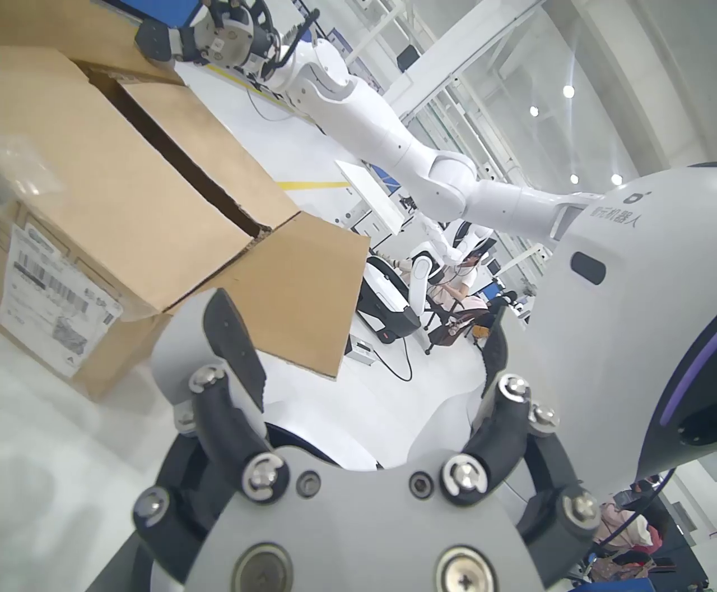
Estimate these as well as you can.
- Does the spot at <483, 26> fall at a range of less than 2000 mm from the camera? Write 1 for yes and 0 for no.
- 0
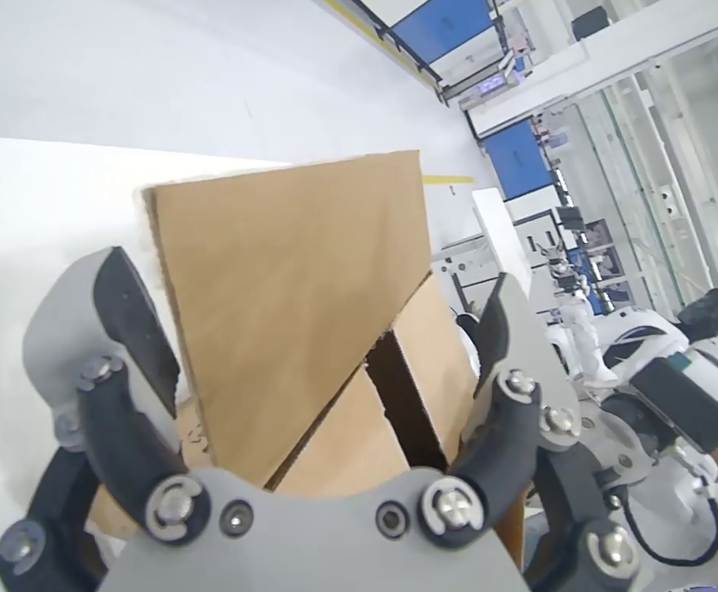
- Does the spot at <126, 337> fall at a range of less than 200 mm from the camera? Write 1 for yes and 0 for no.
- 1
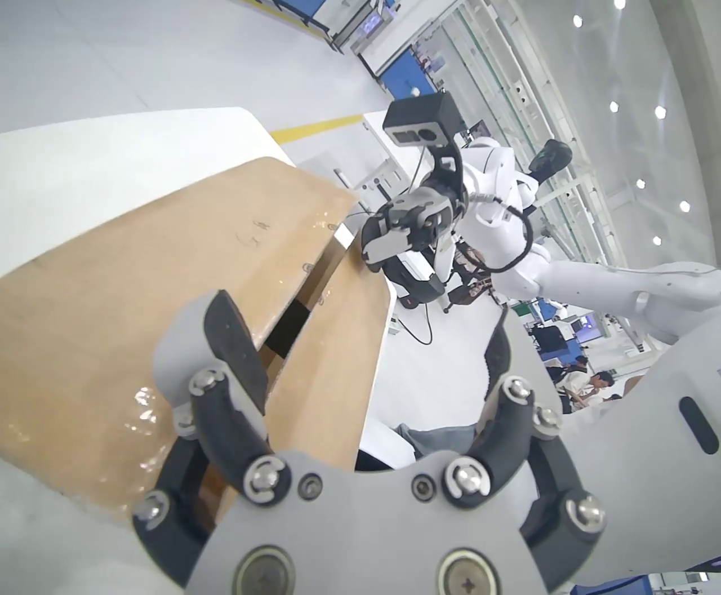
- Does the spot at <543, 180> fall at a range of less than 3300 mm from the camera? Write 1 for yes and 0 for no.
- 1
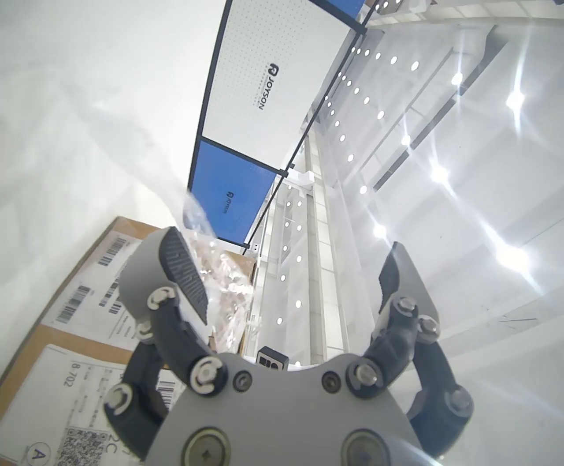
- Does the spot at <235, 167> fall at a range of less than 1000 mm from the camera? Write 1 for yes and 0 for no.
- 0
